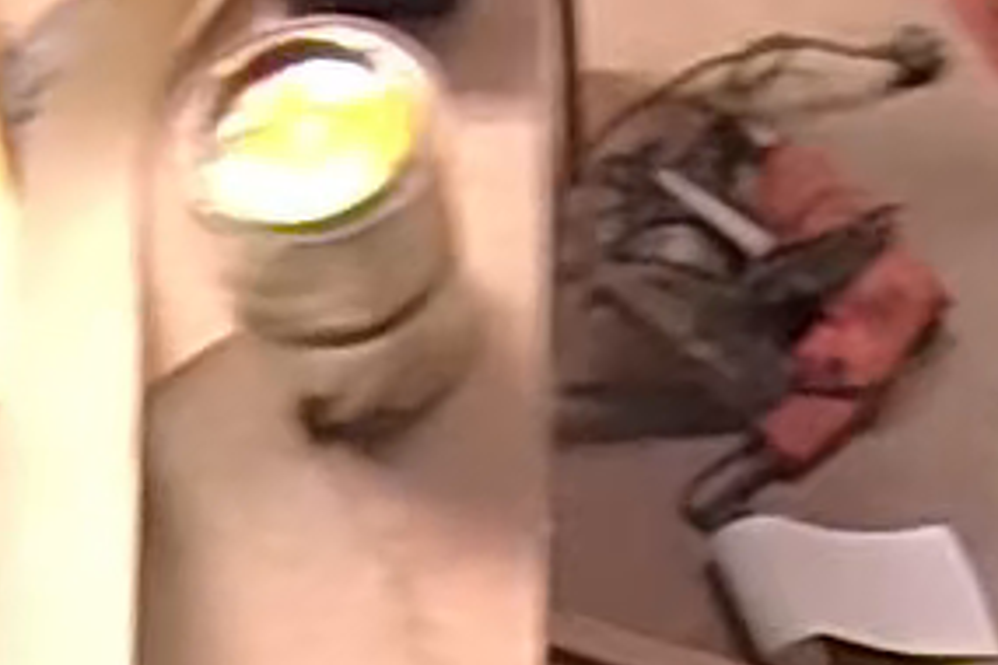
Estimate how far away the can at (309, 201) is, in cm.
64.2
